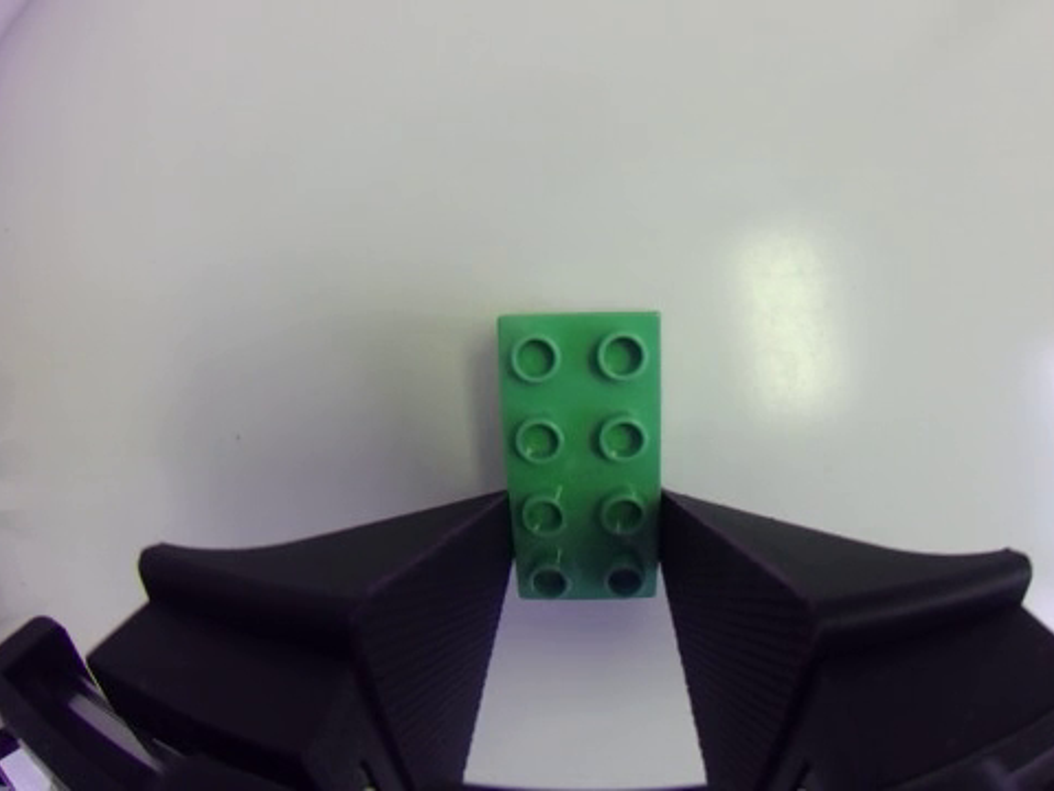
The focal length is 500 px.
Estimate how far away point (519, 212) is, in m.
0.125
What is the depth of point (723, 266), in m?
0.124
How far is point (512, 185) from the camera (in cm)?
12.5
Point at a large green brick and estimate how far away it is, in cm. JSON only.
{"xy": [578, 440], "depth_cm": 10.2}
